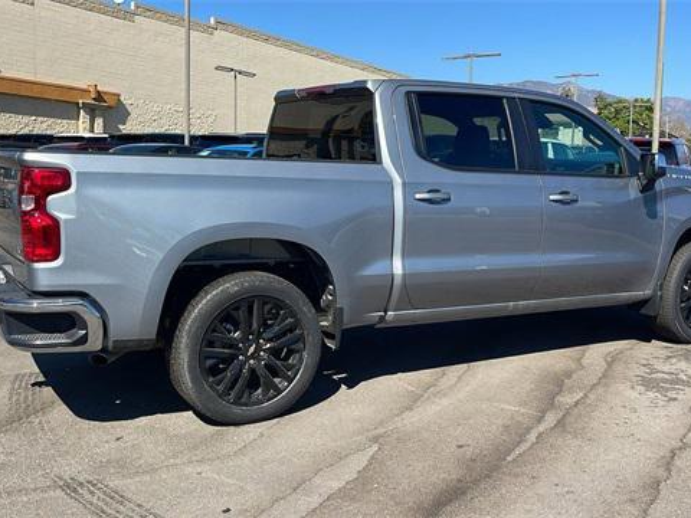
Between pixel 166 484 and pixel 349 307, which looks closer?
pixel 166 484

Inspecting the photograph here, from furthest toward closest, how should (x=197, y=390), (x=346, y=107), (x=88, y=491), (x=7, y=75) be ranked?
(x=7, y=75) → (x=346, y=107) → (x=197, y=390) → (x=88, y=491)

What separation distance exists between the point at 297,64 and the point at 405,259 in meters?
44.0

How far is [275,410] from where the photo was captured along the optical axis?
4.52m

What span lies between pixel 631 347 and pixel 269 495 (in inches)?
149

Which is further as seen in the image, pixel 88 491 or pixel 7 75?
pixel 7 75

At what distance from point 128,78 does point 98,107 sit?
9.02 feet

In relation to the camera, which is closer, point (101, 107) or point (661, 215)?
point (661, 215)

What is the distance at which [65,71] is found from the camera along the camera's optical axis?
32.9 m

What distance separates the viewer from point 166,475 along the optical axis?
3803mm

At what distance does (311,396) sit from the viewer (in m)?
4.99

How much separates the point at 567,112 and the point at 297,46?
43.1 metres

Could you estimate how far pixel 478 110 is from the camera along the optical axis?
527cm

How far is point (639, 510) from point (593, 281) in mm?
2464

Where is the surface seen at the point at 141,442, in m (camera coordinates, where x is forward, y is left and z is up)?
(4.22, 1.09, -0.99)

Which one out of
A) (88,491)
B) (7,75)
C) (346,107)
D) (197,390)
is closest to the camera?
(88,491)

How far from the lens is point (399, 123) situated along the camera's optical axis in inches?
192

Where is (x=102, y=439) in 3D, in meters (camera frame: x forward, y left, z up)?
(4.25, 1.31, -0.98)

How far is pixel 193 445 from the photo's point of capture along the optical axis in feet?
13.7

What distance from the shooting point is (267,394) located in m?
4.52

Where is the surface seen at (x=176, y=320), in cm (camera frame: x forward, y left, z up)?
(450, 97, -35)

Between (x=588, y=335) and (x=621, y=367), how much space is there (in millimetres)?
983

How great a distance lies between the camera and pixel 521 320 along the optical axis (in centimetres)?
716
